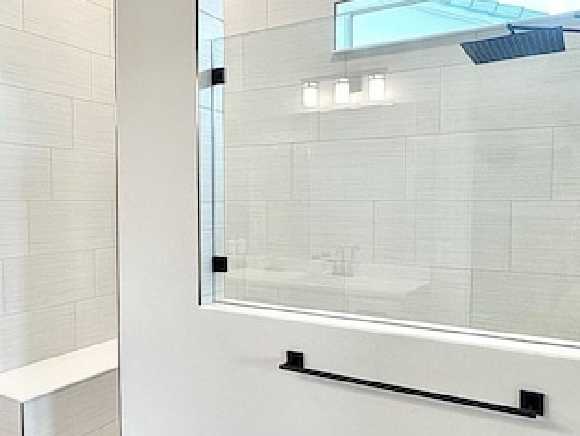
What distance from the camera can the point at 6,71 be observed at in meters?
2.56

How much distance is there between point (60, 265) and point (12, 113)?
835mm

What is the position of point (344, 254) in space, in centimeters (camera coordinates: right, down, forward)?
(17, 12, 176)

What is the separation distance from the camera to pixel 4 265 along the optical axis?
257 cm

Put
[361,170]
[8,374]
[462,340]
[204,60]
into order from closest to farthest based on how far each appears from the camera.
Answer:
[462,340] → [204,60] → [361,170] → [8,374]

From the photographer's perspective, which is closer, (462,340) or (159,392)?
(462,340)

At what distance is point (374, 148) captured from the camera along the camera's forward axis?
187 centimetres

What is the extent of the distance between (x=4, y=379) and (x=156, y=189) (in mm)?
1560

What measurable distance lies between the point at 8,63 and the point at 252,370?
2063mm

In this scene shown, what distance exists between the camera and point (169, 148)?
1.59m

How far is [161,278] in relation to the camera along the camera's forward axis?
63.8 inches

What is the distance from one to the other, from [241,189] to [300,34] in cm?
60

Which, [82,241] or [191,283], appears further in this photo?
[82,241]

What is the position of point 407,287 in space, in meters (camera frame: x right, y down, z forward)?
(0.35, 0.21, 1.63)

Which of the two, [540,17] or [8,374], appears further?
[8,374]

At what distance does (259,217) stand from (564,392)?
38.9 inches

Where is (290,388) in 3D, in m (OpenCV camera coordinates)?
(0.00, 0.45, 1.42)

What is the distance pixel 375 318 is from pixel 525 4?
1290mm

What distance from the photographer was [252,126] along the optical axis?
1.82 meters

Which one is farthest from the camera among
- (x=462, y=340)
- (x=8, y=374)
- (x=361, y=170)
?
(x=8, y=374)

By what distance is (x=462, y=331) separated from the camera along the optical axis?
4.23 ft

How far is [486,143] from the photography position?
1.65m

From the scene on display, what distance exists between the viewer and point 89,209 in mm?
3041
